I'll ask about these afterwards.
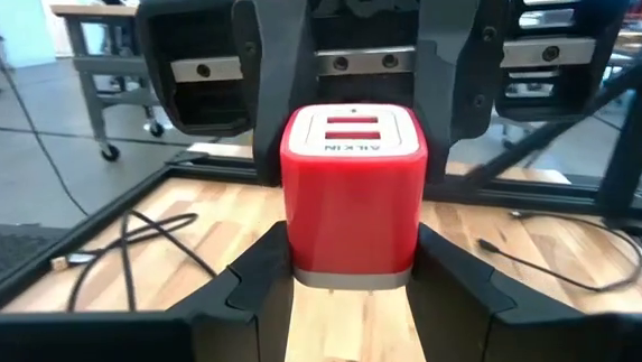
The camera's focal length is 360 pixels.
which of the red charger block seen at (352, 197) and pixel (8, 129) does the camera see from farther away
Pixel (8, 129).
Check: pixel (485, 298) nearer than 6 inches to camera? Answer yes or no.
Yes.
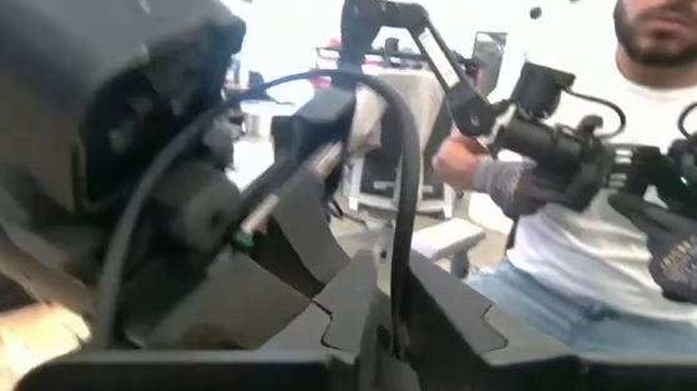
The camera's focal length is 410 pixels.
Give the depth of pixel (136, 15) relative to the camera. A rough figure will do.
4 inches.
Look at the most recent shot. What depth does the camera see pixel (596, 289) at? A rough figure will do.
28 inches.
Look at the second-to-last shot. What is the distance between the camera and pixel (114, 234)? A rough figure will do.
19 inches.
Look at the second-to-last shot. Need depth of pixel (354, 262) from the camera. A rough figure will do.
3 inches.
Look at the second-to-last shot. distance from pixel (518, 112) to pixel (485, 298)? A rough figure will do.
5 inches.
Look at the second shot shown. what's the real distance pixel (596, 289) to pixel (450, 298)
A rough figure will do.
30 inches.
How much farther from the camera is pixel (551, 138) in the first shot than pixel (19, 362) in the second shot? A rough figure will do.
7 inches.
